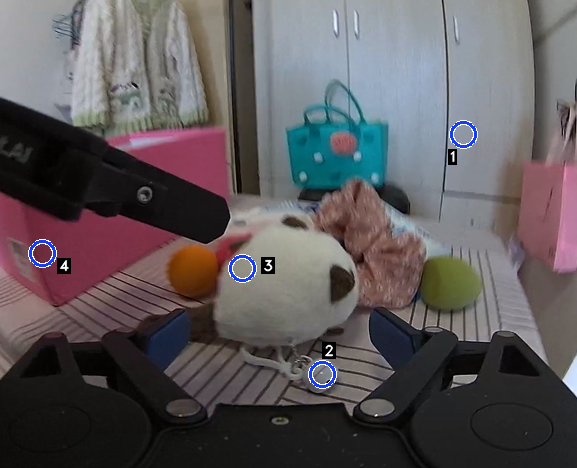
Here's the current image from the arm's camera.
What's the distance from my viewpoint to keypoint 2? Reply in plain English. Keypoint 2 sits about 15.5 cm away.
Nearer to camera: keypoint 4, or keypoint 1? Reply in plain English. Keypoint 4 is nearer.
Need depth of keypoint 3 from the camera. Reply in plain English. 17.7 cm.
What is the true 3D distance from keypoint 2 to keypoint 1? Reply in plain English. I get 111.2 cm.
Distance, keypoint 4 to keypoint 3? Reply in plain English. It comes to 17.1 cm.
